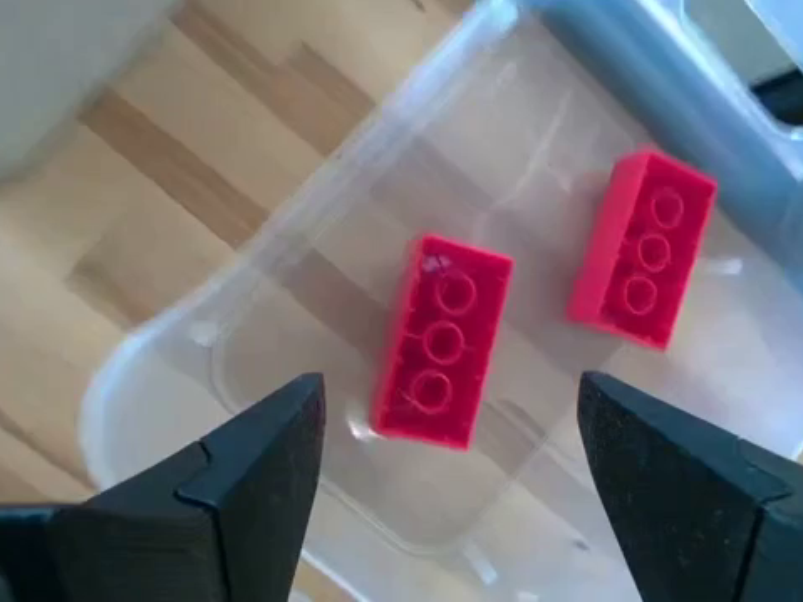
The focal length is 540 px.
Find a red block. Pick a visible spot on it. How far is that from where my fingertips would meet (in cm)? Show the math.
Where the fingertips would meet: at (457, 393), depth ≈ 10.9 cm
Red block: at (426, 401), depth ≈ 17.2 cm
Forward = object depth − fingertip depth = 17.2 − 10.9 = 6.3 cm
Right of the fingertips ≈ -0.4 cm
Down from the fingertips ≈ 1.3 cm
Total distance = √(forward² + right² + down²) = √(6.3² + (-0.4)² + 1.3²) = 6.4 cm
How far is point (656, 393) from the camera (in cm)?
22.3
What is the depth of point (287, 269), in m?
0.188
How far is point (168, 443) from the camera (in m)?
0.181
